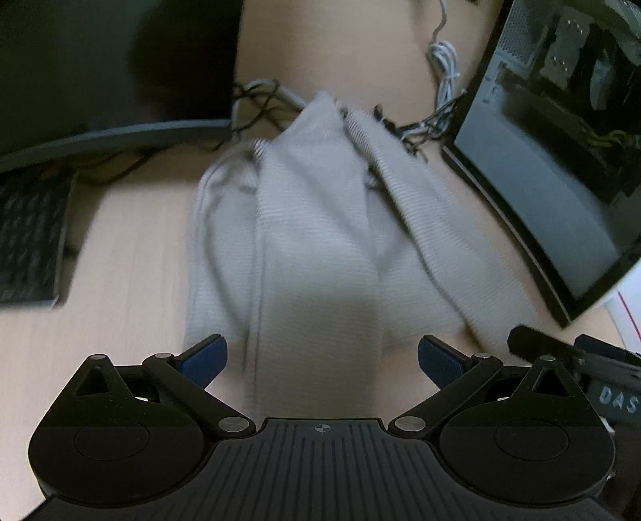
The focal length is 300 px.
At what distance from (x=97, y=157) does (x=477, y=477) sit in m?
0.45

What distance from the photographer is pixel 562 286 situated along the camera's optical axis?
282 millimetres

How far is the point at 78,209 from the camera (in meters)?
0.26

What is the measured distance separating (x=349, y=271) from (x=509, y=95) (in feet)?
1.17

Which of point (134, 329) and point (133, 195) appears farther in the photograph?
point (133, 195)

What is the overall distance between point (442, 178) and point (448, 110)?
0.464ft

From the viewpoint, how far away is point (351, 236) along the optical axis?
10.54 inches

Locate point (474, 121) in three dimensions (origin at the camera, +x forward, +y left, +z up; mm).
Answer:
(391, -244, 221)

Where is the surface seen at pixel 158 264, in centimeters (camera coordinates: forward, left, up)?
(24.4, 14.7, -0.3)

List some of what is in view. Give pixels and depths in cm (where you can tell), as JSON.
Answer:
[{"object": "wooden desk", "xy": [132, 281], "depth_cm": 22.8}, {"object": "keyboard", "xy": [28, 237]}, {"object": "dark monitor", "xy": [104, 64], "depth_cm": 13.9}, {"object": "grey striped long-sleeved garment", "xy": [317, 225], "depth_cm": 26.3}]

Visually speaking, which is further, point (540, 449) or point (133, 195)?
point (133, 195)

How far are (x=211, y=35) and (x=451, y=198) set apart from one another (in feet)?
1.05

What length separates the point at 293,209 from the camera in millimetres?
267

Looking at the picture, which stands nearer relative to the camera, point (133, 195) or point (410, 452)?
point (410, 452)

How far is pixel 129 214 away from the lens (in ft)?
0.89

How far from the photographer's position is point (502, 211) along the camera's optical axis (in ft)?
1.21

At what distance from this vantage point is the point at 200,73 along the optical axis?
0.562ft

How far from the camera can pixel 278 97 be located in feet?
1.23
